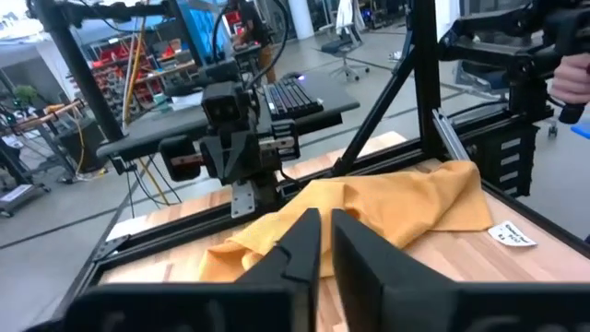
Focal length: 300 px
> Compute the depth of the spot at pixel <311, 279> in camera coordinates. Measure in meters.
The camera is 0.06 m from the spot at pixel <311, 279>.
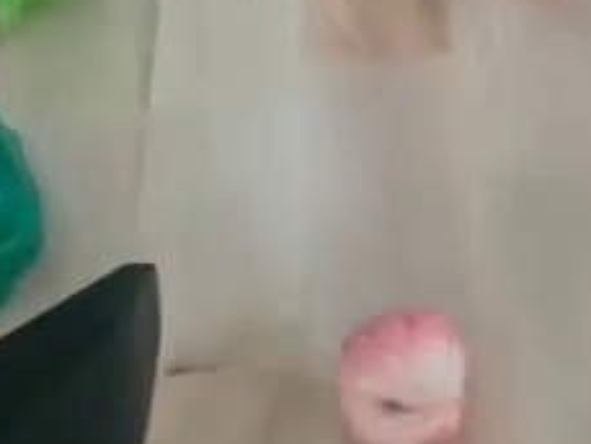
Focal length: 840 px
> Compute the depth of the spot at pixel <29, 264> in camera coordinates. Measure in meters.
The camera is 0.20 m from the spot at pixel <29, 264>.
